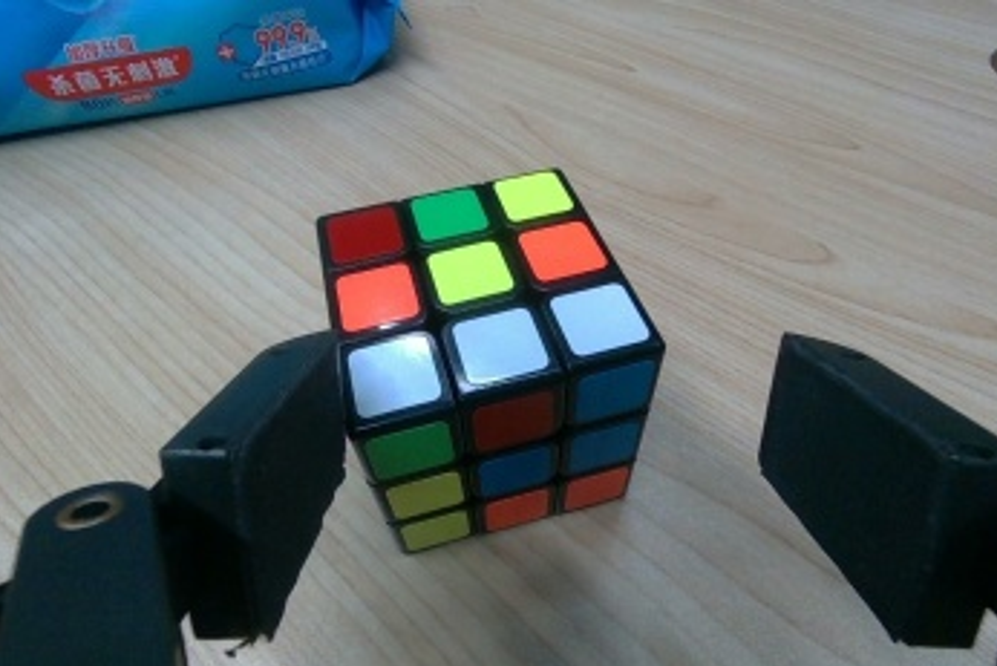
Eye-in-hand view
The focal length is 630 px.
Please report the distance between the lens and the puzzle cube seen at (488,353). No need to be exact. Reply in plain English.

The estimated depth of the puzzle cube seen at (488,353) from the camera is 9 centimeters.

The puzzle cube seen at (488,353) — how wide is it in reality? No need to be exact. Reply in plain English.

To grasp the puzzle cube seen at (488,353), the gripper must open about 4 centimeters.

